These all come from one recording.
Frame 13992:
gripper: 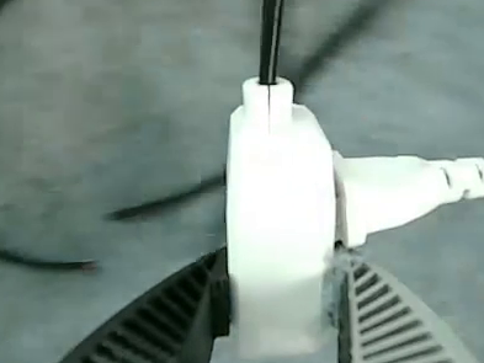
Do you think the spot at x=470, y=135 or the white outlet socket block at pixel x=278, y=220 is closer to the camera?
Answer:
the white outlet socket block at pixel x=278, y=220
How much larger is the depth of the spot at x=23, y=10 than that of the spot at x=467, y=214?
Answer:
4.6 cm
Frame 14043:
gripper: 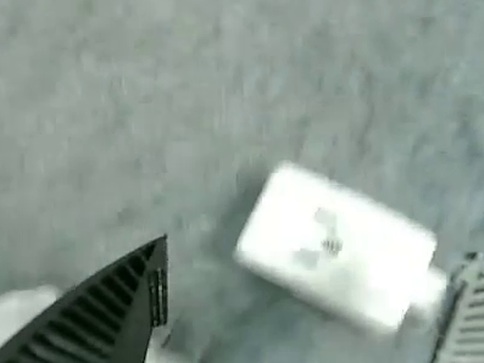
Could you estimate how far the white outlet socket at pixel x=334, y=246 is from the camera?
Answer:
15.5 cm
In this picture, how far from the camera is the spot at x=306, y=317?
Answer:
17.2 cm
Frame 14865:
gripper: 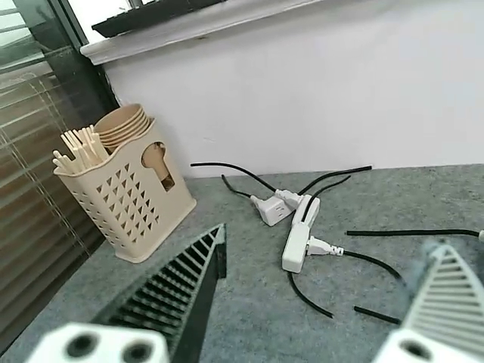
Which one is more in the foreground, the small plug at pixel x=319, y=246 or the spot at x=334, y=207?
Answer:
the small plug at pixel x=319, y=246
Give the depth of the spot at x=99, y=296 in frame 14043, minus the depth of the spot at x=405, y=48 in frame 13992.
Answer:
-8.5 cm
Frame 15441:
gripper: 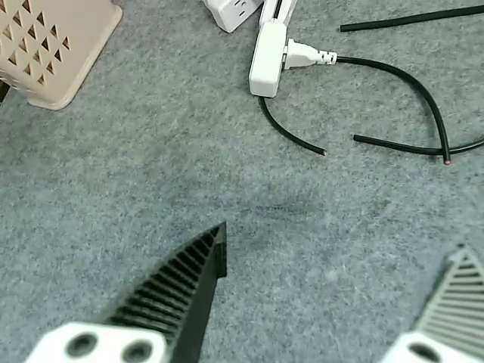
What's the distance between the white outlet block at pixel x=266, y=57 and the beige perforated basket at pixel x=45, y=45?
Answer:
22.2 cm
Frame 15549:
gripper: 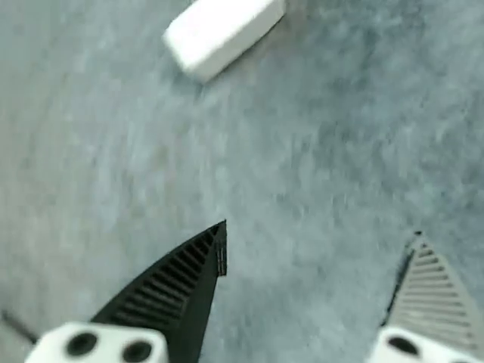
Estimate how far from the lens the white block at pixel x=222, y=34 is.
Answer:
15.2 cm
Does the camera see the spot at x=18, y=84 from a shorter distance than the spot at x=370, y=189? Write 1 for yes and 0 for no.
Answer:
0
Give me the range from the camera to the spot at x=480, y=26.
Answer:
14.1 cm
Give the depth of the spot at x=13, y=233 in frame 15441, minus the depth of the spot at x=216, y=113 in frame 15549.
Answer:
12.6 cm
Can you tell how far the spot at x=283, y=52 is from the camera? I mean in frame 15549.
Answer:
16.3 cm
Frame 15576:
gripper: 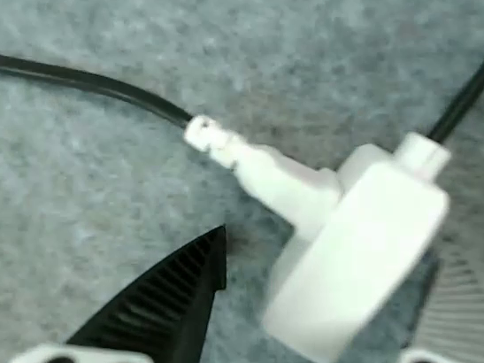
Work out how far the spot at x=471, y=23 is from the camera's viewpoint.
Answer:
9.0 cm
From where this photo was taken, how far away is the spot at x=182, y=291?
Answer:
10.0 cm
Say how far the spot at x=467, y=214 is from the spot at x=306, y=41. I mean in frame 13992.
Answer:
8.4 cm
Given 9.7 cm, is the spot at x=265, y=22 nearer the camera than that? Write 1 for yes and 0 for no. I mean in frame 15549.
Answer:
0
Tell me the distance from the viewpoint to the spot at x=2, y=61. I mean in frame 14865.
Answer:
44.5 cm
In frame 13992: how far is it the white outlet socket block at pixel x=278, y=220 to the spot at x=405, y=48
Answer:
10.6 cm
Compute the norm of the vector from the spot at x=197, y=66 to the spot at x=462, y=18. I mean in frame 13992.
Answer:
9.6 cm
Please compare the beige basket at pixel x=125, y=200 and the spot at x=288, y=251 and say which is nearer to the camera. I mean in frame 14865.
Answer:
the spot at x=288, y=251
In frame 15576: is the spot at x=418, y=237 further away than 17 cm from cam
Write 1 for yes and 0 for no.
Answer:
0
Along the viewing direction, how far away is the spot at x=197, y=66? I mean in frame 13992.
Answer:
21.5 cm
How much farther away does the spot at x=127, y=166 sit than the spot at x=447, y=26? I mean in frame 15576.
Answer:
2.8 cm
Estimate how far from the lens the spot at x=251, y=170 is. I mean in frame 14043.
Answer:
18.3 cm
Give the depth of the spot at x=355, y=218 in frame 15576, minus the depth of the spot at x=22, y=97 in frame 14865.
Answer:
-38.1 cm
